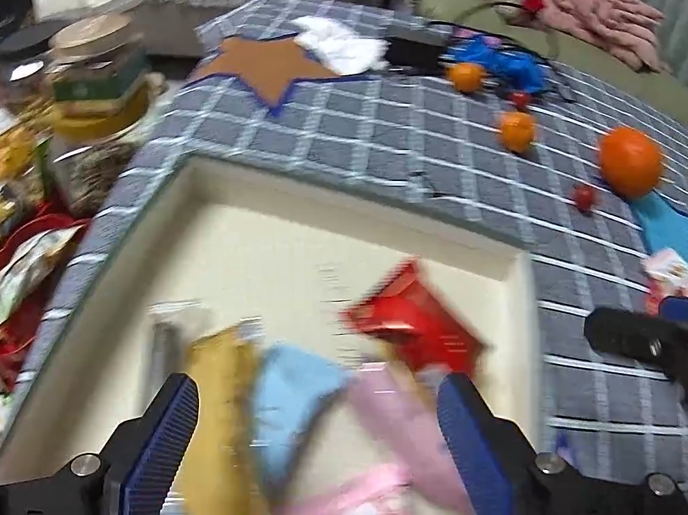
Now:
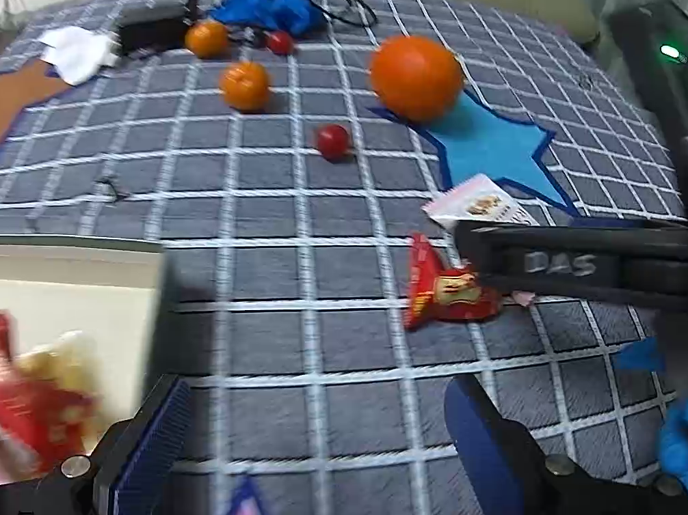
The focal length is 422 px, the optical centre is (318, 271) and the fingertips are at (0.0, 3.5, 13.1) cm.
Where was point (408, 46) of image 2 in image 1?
[630, 137]
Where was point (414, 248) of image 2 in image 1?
[647, 295]
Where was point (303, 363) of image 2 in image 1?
[590, 354]
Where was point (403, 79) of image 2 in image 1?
[627, 163]
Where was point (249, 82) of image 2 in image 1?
[525, 131]
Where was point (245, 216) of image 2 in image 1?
[537, 238]
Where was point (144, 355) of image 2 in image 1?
[531, 333]
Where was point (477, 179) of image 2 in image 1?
[668, 251]
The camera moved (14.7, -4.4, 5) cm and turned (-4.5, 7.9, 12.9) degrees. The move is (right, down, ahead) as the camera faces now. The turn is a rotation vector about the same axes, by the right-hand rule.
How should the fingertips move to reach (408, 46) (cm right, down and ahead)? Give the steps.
Match in image 1: (630, 137)
Lens distortion: too large to triangulate
Depth by eye ≈ 26.0 cm
Right of the camera ≈ 6.3 cm
Down from the camera ≈ -15.8 cm
From the fingertips = (right, down, depth) - fingertips = (6.3, -15.8, 26.0) - (0.0, 3.5, 13.1) = (6.3, -19.3, 12.9) cm
Would closing now pinch that exact spot? no
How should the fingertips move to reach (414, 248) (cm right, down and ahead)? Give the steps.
Match in image 1: (647, 295)
Lens distortion: too large to triangulate
Depth by eye ≈ 20.4 cm
Right of the camera = (x - centre x) * depth / focal length = (414 - 318) * 20.4 / 422 = 4.6 cm
Down from the camera = (y - centre y) * depth / focal length = (248 - 271) * 20.4 / 422 = -1.1 cm
From the fingertips = (right, down, depth) - fingertips = (4.6, -1.1, 20.4) - (0.0, 3.5, 13.1) = (4.6, -4.6, 7.3) cm
Would closing now pinch that exact spot? no
